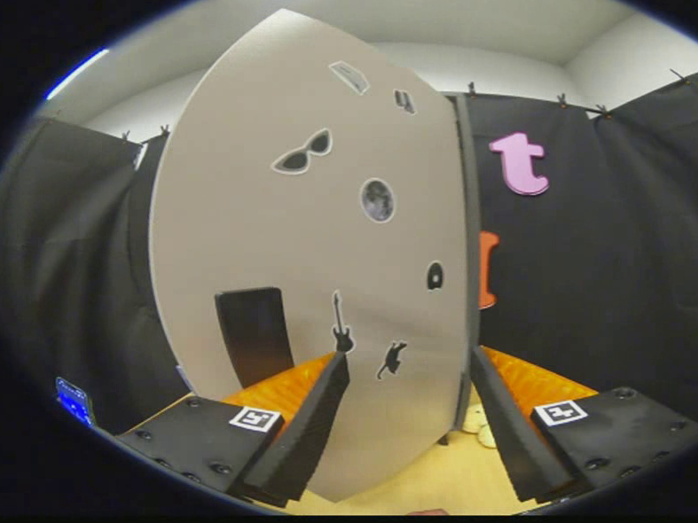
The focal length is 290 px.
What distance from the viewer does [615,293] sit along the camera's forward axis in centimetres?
72.2

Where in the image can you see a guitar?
(340, 332)

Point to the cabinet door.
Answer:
(312, 227)

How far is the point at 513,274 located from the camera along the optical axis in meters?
0.833

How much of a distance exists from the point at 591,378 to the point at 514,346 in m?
0.410

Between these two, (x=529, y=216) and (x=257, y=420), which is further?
(x=529, y=216)

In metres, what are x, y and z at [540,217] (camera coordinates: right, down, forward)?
(0.631, -0.170, 0.807)

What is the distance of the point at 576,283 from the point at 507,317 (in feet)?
0.960

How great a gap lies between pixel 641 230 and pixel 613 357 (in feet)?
1.891

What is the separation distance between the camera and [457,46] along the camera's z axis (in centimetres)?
136.2

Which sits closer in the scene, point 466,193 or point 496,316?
point 466,193

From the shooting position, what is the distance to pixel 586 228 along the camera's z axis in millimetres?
765

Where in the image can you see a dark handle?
(254, 334)

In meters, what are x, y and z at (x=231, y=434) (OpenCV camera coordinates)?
(-0.043, 0.065, 0.074)

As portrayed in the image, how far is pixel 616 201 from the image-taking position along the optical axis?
728 millimetres

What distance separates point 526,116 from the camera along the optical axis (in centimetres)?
81.4

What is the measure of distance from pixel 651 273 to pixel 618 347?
35.6 centimetres

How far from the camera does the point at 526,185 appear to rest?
814 mm

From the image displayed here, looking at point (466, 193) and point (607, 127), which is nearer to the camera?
point (466, 193)

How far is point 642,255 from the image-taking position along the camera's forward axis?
64.1 cm

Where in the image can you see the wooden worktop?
(444, 480)
